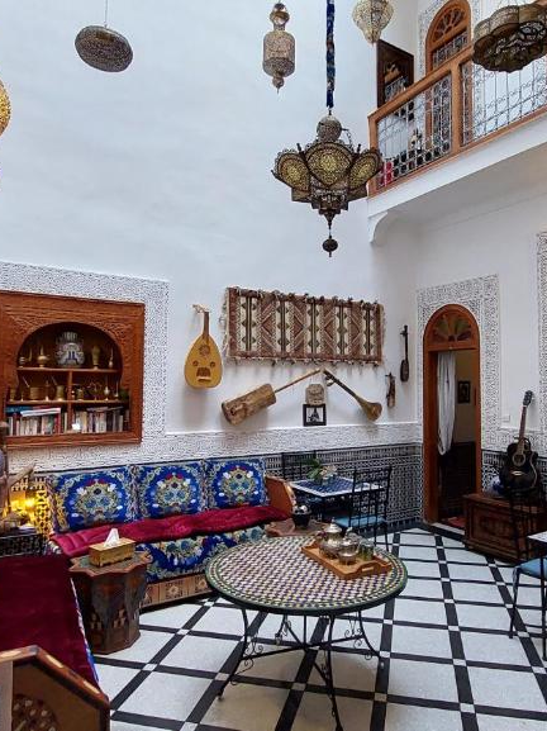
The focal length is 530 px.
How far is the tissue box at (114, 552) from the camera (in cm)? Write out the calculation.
Edge pixels: (87, 557), (135, 547)
True span ≈ 30.3 cm
Apparent span = √((135 - 87)² + (557 - 547)²) = 49 px
Depth = focal length × true span / apparent span = 530 × 30.3 / 49 = 327.7 cm
